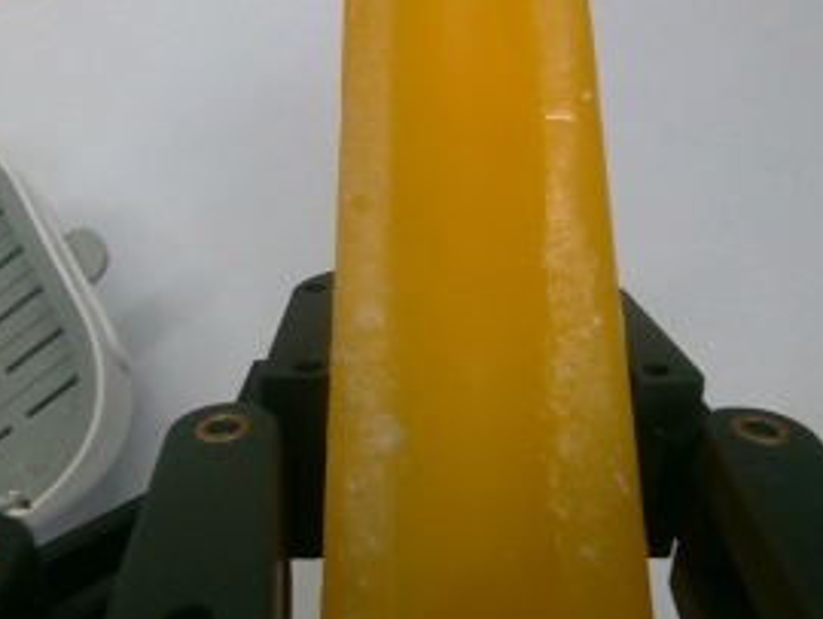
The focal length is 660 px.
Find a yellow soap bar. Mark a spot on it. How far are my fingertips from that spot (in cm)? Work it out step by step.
Where the fingertips would meet: at (441, 313), depth ≈ 10.8 cm
Yellow soap bar: at (486, 593), depth ≈ 6.8 cm
Forward = object depth - fingertip depth = 6.8 - 10.8 = -4.0 cm
Right of the fingertips ≈ 0.3 cm
Down from the fingertips ≈ 3.0 cm
Total distance = sqrt(forward^2 + right^2 + down^2) = sqrt((-4.0)^2 + 0.3^2 + 3.0^2) = 5.0 cm
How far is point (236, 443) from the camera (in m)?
0.075
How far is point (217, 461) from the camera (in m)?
0.071
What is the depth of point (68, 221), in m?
0.257
